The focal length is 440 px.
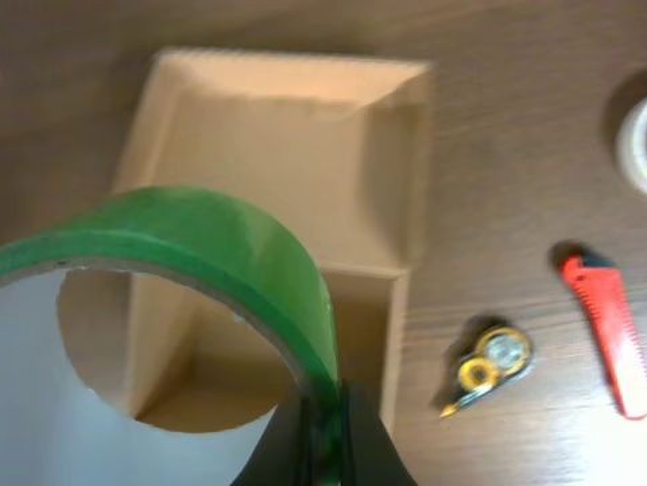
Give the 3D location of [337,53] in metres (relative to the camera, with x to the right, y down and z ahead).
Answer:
(0.013, -0.168, 0.387)

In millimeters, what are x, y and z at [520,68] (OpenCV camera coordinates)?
(165, -146, 362)

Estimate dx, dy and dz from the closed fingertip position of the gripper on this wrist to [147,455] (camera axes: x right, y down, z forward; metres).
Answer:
(-0.056, 0.032, 0.043)

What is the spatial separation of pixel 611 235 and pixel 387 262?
0.672ft

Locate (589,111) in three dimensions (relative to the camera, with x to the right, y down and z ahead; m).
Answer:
(0.219, -0.108, 0.355)

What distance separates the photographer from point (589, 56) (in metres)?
0.35

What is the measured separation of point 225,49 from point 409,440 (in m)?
0.39

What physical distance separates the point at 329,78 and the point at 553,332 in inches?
11.14

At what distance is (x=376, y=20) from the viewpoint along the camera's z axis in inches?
14.94

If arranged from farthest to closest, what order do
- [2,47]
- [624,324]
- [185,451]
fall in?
[2,47], [624,324], [185,451]

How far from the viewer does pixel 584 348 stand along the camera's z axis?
36.3 cm

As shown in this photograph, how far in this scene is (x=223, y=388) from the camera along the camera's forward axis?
41.3 cm

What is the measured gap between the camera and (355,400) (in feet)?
0.27

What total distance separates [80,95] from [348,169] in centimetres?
29.2

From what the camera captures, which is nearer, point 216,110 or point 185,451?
point 185,451

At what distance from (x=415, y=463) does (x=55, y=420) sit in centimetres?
34.1

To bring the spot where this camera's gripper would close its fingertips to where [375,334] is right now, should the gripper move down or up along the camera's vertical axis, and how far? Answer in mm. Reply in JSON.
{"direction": "down", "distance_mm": 47}

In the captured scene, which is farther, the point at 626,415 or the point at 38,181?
the point at 38,181

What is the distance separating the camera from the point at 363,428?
0.07 meters

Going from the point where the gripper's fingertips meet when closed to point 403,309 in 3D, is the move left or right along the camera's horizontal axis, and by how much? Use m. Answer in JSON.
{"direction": "right", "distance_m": 0.070}

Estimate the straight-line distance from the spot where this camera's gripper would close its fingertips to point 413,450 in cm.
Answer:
34.2

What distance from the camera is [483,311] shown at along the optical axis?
1.232ft

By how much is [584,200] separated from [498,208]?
69 mm

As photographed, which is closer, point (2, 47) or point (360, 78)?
point (360, 78)

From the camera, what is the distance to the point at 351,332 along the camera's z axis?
0.39 metres

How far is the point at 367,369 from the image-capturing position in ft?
1.29

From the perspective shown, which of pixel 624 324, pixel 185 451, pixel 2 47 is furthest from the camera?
pixel 2 47
